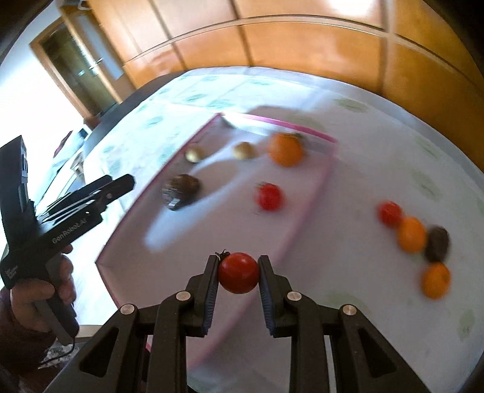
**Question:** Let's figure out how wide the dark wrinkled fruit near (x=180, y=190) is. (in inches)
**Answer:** Best guess: 2.0 inches.

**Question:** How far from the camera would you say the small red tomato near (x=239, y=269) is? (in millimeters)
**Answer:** Its depth is about 106 millimeters.

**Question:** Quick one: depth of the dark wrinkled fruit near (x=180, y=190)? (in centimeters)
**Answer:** 20.9 centimeters.

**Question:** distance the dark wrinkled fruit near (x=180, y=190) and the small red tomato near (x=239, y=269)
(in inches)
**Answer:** Estimated: 5.4 inches.

